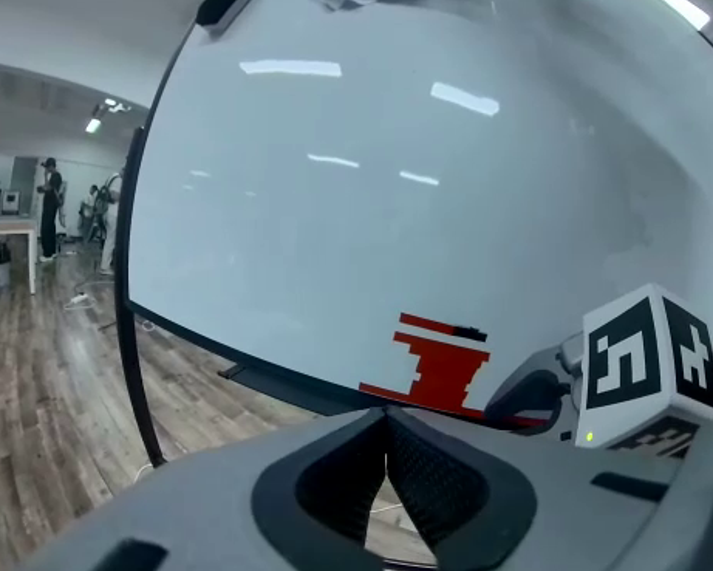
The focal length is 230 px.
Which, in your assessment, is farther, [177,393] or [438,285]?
[177,393]

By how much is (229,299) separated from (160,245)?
16.4cm

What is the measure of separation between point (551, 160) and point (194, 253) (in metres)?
0.443

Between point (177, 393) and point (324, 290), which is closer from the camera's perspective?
point (324, 290)

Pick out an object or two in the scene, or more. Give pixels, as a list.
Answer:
- eraser [229, 3]

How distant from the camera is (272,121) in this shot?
0.242 m

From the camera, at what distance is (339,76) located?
218 mm

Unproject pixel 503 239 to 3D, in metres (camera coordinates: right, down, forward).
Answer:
(0.143, -0.046, 0.202)

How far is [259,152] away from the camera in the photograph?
0.821 feet

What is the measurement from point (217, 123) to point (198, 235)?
157mm

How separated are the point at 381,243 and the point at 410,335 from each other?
0.099 meters

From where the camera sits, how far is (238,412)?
112.3 centimetres

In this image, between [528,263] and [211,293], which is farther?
[211,293]

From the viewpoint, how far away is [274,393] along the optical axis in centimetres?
24.0

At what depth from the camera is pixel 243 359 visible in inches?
11.22

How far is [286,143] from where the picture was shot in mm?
241

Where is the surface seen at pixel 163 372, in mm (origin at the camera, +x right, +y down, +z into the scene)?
(-1272, 553, 1251)

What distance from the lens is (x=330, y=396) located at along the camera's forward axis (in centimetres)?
25.4
